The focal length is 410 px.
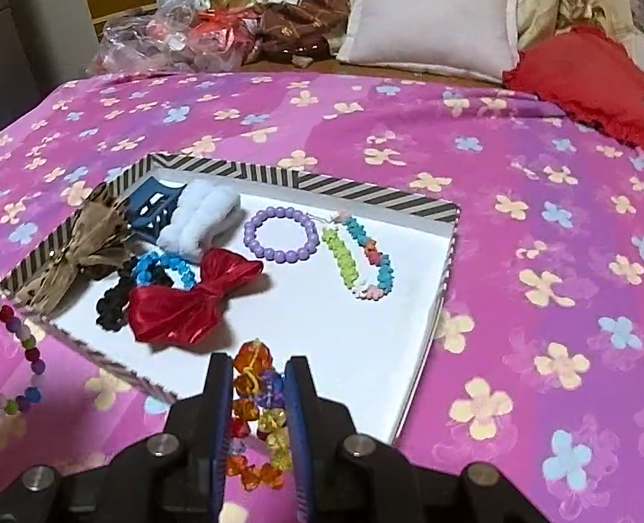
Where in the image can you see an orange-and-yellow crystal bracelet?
(257, 422)

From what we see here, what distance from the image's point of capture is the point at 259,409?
120mm

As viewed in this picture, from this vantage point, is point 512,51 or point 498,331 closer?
point 498,331

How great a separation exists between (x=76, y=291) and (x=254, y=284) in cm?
16.0

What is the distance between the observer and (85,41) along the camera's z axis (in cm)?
127.7

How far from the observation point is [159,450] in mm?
69

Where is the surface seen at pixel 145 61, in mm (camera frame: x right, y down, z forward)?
(-408, -490, 824)

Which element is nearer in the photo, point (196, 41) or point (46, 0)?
point (196, 41)

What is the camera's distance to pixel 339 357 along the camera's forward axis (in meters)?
0.259

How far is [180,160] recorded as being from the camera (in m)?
0.403

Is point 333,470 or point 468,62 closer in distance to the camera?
point 333,470

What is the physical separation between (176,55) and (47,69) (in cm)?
107.3

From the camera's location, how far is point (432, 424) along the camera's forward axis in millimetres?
222

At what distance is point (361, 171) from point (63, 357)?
340mm

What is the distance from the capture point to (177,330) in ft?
0.846

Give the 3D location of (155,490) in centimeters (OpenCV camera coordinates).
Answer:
(-2.8, 4.2, 6.0)

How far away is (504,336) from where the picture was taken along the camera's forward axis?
0.264 meters

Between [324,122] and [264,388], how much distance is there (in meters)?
0.421
